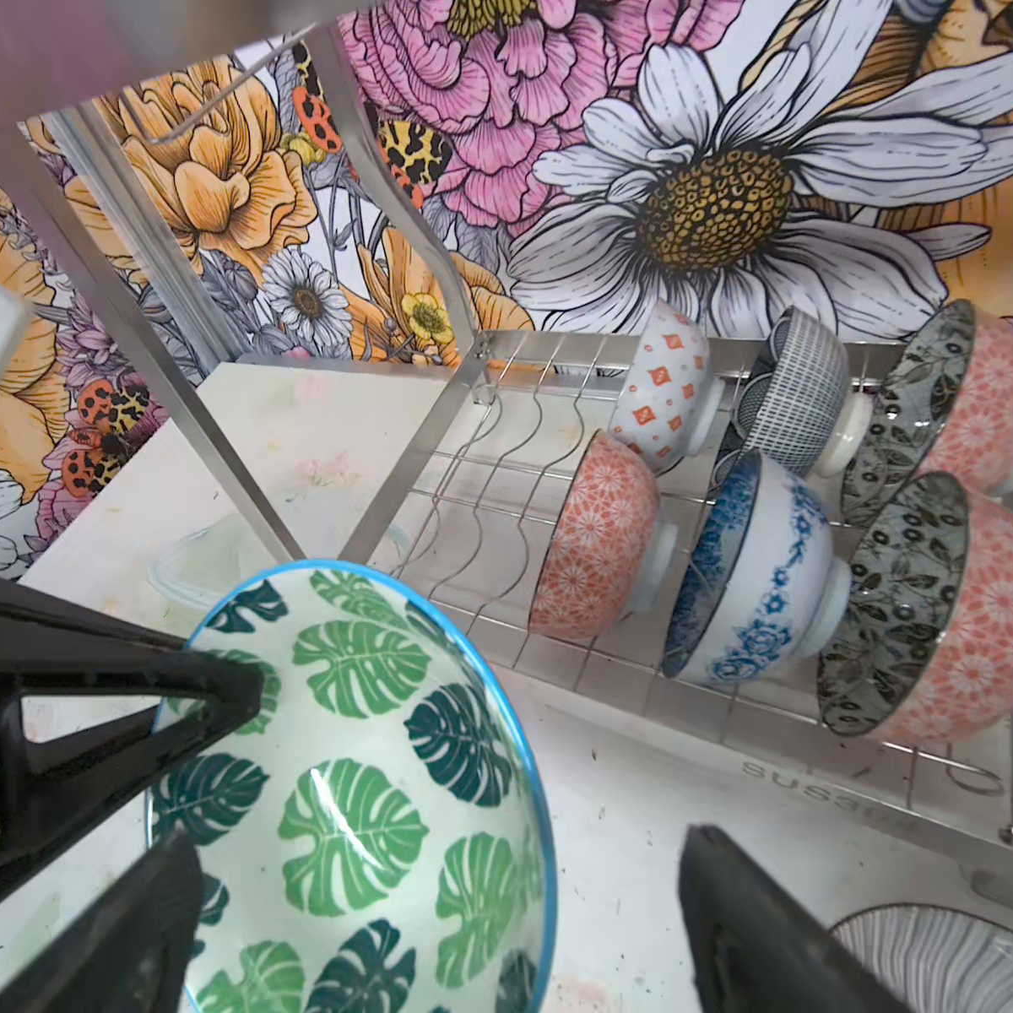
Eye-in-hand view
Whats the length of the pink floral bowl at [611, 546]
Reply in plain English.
Around 0.092 m, longest side.
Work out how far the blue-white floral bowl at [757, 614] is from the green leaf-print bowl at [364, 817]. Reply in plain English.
Estimated: 0.177 m.
